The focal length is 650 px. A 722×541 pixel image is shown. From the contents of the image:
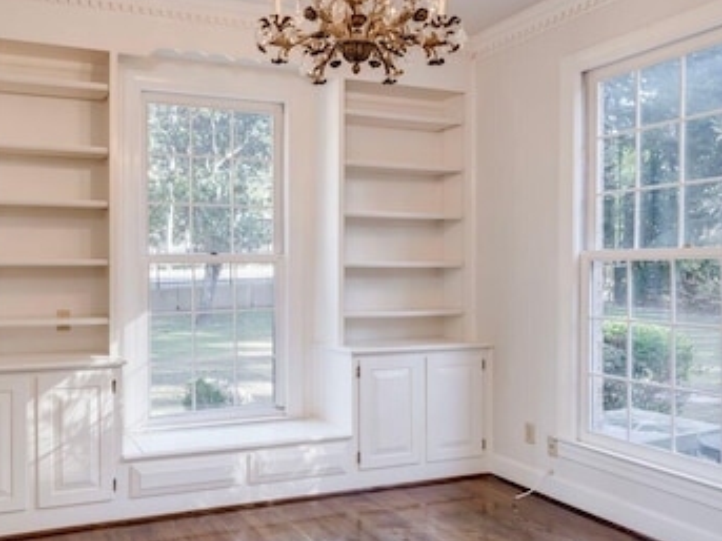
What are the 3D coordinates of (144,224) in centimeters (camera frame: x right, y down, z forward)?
(-126, -27, 362)

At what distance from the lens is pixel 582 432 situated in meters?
3.90

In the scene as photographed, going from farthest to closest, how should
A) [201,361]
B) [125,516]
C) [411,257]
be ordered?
[411,257] → [201,361] → [125,516]

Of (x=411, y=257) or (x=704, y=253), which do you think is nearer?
(x=704, y=253)

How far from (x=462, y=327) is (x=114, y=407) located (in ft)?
7.87

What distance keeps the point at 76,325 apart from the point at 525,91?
2.99 metres

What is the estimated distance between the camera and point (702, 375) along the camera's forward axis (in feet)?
11.1

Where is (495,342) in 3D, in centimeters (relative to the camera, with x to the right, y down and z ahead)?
(82, 46, 440)

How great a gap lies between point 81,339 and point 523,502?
2.68 meters

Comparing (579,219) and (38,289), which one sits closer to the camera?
(38,289)

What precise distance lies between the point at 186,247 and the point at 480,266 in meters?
1.95

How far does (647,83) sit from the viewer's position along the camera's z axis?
365 cm

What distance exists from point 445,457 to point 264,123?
239cm

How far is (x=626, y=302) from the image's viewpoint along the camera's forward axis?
3.76 m

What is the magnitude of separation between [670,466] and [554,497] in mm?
727

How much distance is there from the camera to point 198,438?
3560 millimetres

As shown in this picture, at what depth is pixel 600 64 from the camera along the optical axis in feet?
12.4

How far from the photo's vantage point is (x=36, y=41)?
3.16 m

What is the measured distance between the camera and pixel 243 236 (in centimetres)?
398

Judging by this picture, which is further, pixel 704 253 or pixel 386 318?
pixel 386 318

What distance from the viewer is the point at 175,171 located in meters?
3.75

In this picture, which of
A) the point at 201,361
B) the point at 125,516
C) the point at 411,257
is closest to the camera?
the point at 125,516

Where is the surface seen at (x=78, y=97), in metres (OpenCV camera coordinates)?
(-1.58, -0.97, 3.44)
